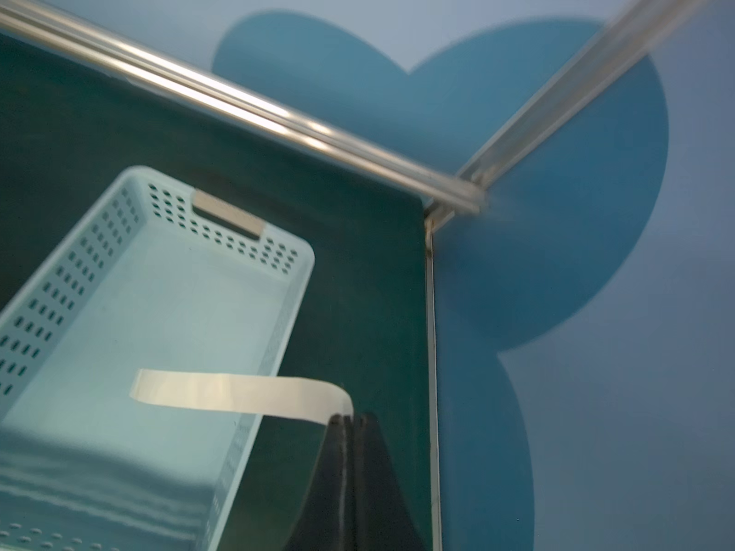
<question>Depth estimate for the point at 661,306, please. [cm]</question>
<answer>26.9cm</answer>
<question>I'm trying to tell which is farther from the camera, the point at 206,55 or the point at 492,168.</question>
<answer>the point at 492,168</answer>
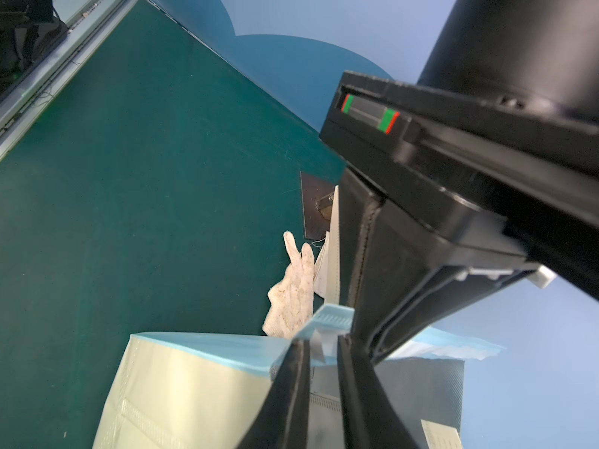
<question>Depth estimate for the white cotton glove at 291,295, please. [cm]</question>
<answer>44.5cm</answer>
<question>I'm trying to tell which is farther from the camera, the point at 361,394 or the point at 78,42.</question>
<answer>the point at 78,42</answer>
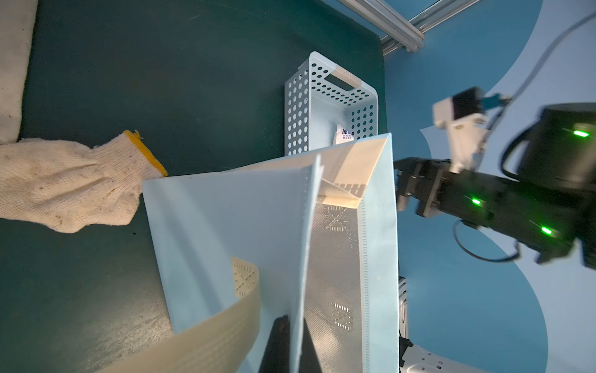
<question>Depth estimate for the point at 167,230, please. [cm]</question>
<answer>21.0cm</answer>
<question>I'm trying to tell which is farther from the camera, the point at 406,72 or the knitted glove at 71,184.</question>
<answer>the point at 406,72</answer>
